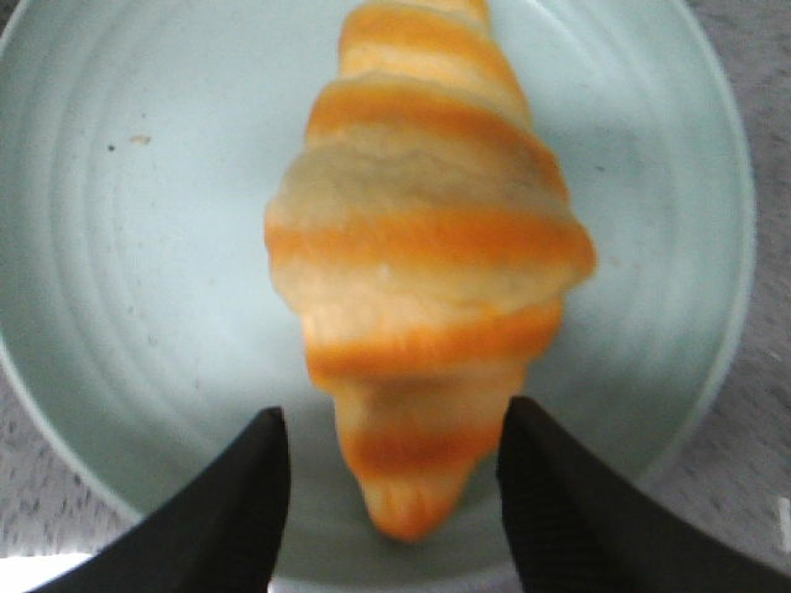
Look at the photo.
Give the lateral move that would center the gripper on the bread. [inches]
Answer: right by 0.2 inches
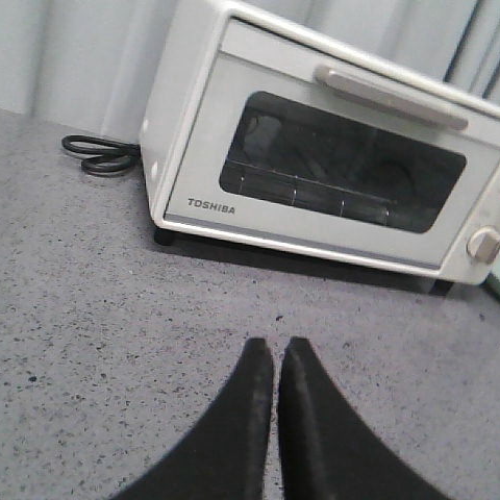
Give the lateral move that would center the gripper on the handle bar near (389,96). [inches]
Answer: right by 3.4 inches
